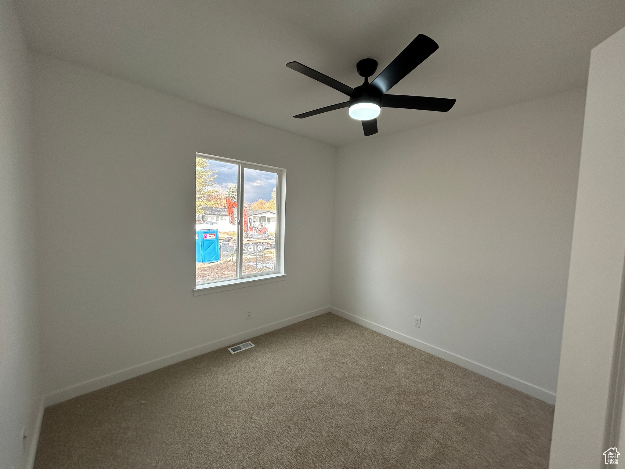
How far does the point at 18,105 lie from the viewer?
1.46 meters

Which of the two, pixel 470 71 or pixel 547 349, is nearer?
pixel 470 71

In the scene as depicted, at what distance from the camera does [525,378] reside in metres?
2.38

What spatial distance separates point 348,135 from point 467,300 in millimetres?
2389

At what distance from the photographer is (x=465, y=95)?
7.42ft

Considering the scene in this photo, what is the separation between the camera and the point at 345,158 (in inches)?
153

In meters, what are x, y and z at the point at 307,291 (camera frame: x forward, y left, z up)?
(3.86, 0.07, -0.84)

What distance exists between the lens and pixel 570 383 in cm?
68

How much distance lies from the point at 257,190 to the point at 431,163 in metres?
2.09

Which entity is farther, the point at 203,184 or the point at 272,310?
the point at 272,310

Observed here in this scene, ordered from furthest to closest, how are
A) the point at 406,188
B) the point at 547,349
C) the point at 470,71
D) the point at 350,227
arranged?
1. the point at 350,227
2. the point at 406,188
3. the point at 547,349
4. the point at 470,71

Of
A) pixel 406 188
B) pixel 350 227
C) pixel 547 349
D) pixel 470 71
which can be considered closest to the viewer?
pixel 470 71

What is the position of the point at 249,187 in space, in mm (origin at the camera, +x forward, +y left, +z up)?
(3240, 777, 577)

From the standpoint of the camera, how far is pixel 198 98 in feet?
8.19

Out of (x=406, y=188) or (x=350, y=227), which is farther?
(x=350, y=227)

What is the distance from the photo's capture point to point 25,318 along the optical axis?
1.52 m

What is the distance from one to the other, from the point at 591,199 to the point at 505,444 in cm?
201

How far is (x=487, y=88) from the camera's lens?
84.3 inches

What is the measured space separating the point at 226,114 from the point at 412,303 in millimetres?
3030

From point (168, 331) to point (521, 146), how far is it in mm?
3732

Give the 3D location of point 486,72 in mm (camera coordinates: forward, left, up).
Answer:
(1920, -1272, 1182)

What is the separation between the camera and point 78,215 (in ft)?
6.72

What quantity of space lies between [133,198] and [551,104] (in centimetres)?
365
